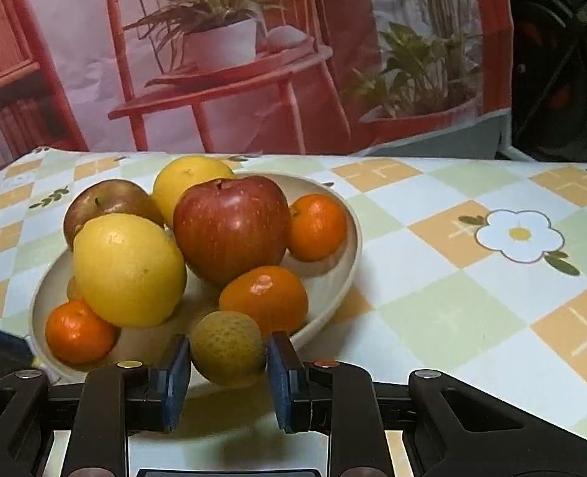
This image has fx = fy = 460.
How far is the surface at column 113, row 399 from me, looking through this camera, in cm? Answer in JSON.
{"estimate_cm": 8.1}
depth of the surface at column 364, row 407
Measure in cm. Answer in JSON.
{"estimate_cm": 8.5}
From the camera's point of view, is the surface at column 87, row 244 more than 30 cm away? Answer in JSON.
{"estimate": false}
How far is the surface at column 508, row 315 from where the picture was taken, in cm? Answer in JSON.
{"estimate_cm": 20.9}
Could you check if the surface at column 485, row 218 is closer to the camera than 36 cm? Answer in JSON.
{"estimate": true}
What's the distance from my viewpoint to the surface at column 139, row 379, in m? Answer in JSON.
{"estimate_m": 0.101}
